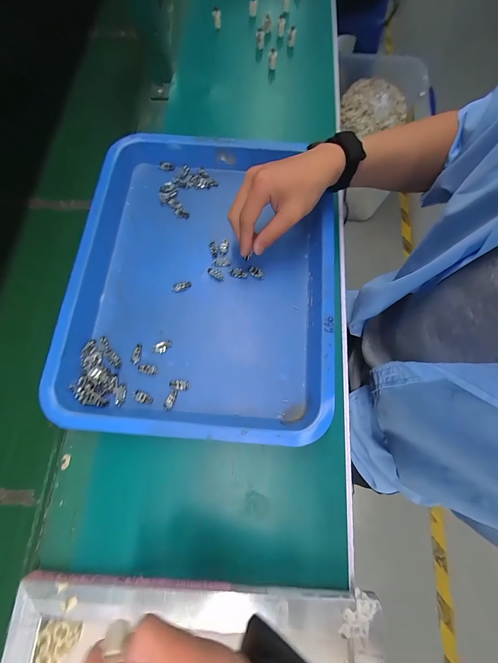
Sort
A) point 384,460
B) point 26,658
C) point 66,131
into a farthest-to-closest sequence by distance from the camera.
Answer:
point 66,131, point 384,460, point 26,658

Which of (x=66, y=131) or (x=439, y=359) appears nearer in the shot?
(x=439, y=359)

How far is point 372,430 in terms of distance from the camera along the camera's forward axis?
45.5 centimetres

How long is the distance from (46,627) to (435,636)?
124.6 cm

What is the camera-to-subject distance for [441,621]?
2.963 feet

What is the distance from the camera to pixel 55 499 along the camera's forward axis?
1.065ft

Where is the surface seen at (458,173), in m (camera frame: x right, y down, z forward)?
(0.234, -0.177, 0.311)

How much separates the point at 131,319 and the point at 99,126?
2.055 ft

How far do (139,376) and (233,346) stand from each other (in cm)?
12.7

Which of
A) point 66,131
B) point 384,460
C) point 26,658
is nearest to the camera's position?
point 26,658

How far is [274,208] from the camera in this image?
32.6 centimetres

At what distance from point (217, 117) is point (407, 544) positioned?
1.508 metres

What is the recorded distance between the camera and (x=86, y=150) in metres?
0.725

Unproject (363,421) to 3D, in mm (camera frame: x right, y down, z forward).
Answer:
(190, 149, 460)

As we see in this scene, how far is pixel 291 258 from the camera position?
405 mm

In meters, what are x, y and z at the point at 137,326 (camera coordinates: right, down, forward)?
(-0.151, -0.007, 0.375)

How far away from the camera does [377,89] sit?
1037mm

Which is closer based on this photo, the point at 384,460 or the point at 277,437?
the point at 277,437

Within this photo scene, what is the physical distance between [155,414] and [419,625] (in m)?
1.251

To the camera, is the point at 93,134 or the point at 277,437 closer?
the point at 277,437

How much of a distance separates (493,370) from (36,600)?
45.9 cm

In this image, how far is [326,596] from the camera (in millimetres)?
287

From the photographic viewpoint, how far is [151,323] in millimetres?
378
